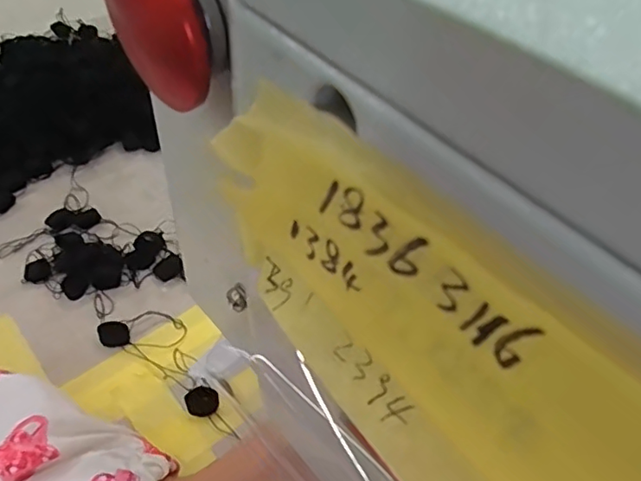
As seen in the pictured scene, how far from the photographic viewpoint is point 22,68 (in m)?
0.43

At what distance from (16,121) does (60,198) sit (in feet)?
0.25

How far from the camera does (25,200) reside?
375 mm

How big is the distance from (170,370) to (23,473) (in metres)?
0.09

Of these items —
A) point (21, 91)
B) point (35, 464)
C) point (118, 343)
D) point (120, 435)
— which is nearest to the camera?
point (35, 464)

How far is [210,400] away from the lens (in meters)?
0.28

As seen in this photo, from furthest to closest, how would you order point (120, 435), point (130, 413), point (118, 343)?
point (118, 343)
point (130, 413)
point (120, 435)

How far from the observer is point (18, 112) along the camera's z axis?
400 mm

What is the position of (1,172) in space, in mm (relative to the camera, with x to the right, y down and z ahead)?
(-219, -46, 377)

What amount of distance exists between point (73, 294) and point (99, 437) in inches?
4.59

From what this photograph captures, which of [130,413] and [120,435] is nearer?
[120,435]

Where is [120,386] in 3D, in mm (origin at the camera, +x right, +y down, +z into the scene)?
(-104, 76, 286)

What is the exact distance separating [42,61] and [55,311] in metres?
0.22

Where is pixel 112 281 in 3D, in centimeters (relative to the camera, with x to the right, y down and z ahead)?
(-12.5, 2.5, 33.0)

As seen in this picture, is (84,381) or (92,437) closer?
(92,437)

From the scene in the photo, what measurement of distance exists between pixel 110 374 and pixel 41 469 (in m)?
0.08

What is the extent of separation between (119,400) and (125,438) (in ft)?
0.16

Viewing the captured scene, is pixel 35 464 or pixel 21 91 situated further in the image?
pixel 21 91

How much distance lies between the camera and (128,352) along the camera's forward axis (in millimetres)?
301

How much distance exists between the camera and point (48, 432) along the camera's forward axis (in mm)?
220

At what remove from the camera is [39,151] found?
39.4 cm

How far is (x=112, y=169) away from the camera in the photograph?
0.41 metres

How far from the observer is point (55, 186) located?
15.05 inches
